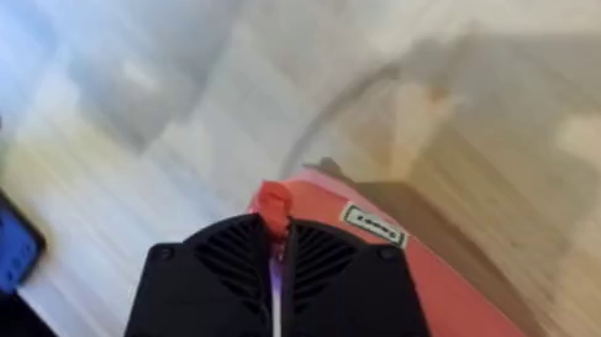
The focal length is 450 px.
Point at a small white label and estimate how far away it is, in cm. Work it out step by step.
Location: (367, 221)
Edges: (343, 209), (406, 240)
Size in pixels = √((406 − 343)² + (240 − 209)²) = 70 px
Real size ≈ 3.6 cm
Distance = focal length × real size ÷ size in pixels = 450 × 3.6 ÷ 70 = 23.1 cm
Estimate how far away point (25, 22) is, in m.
0.338
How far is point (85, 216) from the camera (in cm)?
36.5
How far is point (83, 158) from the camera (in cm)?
35.1
